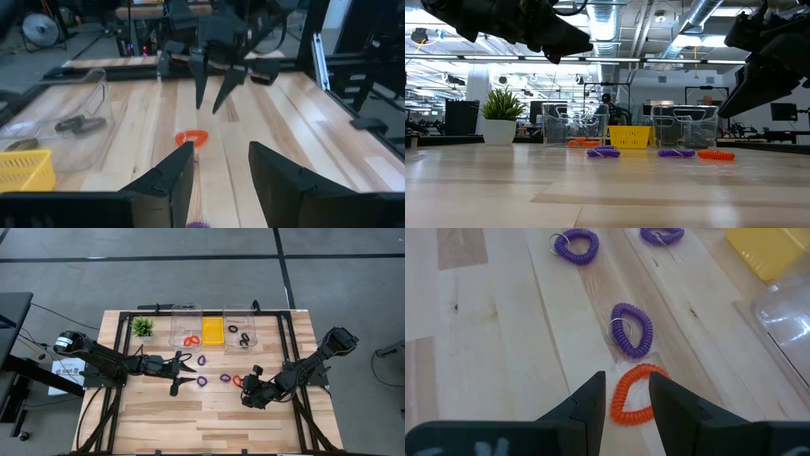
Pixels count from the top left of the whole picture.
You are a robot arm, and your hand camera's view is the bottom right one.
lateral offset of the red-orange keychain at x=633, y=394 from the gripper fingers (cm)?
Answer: 1.0 right
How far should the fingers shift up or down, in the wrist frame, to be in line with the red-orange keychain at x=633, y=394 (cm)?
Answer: 4.3 down
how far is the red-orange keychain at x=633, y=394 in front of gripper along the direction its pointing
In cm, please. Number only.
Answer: 4.7
